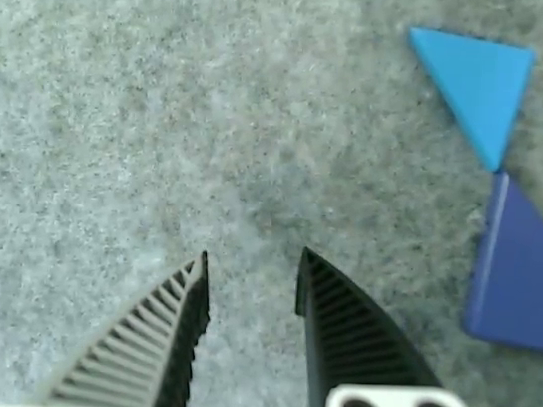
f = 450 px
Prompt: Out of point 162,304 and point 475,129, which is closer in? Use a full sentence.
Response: Of point 162,304 and point 475,129, the shallower in depth is point 162,304.

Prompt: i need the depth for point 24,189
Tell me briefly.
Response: The image puts point 24,189 at a depth of 15.2 cm.

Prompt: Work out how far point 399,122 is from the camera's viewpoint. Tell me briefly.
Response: Judging by eye, point 399,122 is 13.8 cm from the camera.

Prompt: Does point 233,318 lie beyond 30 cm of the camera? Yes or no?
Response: No.

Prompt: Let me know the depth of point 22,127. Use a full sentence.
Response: Seen from the camera, point 22,127 lies at a depth of 15.2 cm.

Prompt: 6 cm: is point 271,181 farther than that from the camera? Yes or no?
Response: Yes.

